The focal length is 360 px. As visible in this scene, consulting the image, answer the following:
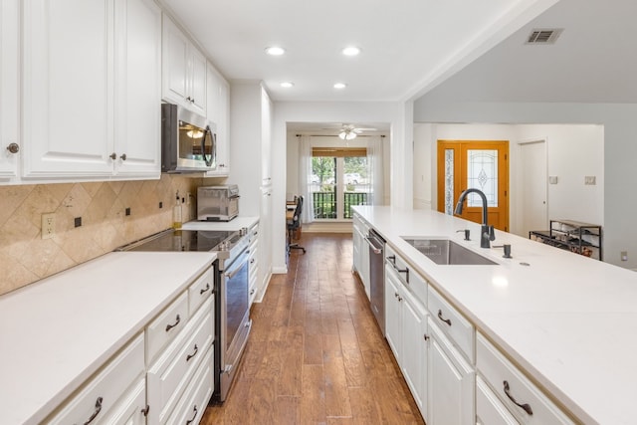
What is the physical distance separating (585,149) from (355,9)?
557cm

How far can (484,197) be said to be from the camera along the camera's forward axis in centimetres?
240

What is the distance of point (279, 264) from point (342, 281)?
0.93 meters

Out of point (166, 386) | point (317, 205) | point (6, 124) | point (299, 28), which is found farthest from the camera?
point (317, 205)

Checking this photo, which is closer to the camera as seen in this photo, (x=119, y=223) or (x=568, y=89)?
(x=119, y=223)

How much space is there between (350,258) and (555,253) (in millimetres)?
4146

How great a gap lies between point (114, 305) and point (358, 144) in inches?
307

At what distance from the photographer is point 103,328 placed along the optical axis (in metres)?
1.05

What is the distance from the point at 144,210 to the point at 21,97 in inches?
57.8

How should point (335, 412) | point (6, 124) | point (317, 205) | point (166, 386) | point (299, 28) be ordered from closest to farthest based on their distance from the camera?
point (6, 124)
point (166, 386)
point (335, 412)
point (299, 28)
point (317, 205)

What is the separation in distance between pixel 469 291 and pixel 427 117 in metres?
4.24

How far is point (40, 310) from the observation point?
46.9 inches

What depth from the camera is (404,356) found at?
84.9 inches

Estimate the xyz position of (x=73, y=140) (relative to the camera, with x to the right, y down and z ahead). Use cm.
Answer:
(-88, -26, 130)

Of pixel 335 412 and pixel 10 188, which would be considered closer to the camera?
pixel 10 188

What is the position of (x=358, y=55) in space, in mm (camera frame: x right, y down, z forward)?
(346, -1348, 3088)

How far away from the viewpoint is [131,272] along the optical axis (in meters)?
1.65

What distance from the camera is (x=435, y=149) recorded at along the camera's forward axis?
24.7 feet

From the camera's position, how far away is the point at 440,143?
7555 millimetres

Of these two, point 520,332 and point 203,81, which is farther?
point 203,81

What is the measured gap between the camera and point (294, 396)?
217 centimetres

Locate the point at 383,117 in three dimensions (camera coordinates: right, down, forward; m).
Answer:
(0.89, -1.29, 4.91)

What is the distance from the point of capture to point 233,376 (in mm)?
2320
